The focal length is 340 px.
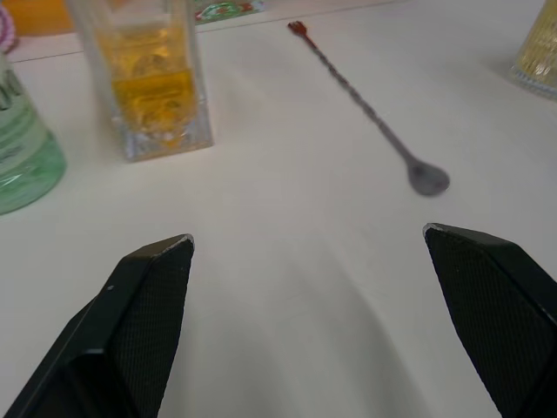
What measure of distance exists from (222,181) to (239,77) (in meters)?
0.127

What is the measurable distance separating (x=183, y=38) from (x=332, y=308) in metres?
0.157

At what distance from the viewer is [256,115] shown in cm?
24.6

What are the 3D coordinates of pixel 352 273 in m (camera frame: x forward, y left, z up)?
(0.159, -0.035, -0.031)

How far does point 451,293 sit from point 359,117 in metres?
0.177

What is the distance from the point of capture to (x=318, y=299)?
151 millimetres

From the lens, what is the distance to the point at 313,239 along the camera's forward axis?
0.566 ft

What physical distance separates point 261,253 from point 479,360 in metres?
0.106

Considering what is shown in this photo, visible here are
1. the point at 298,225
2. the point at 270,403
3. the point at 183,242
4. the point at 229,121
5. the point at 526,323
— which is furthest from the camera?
the point at 229,121

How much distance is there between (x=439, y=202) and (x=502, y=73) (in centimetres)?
17.9

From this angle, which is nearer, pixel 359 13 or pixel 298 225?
pixel 298 225

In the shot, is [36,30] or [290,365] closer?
[290,365]

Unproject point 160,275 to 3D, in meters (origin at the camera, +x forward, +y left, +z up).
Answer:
(0.077, 0.026, -0.016)

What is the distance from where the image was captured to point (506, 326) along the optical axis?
67 millimetres

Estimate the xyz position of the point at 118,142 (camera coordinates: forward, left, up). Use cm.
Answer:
(22.0, 10.1, 4.1)

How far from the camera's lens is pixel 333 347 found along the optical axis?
5.38 inches

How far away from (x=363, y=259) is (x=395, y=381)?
55mm

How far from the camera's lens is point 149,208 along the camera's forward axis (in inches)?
7.20

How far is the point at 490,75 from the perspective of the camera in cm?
28.5

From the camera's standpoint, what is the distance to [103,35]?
0.538 feet

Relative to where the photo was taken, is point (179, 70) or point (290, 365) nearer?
point (290, 365)

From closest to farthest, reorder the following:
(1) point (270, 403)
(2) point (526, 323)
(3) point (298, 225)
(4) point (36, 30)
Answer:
(2) point (526, 323) → (1) point (270, 403) → (3) point (298, 225) → (4) point (36, 30)

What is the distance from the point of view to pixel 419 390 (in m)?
0.125
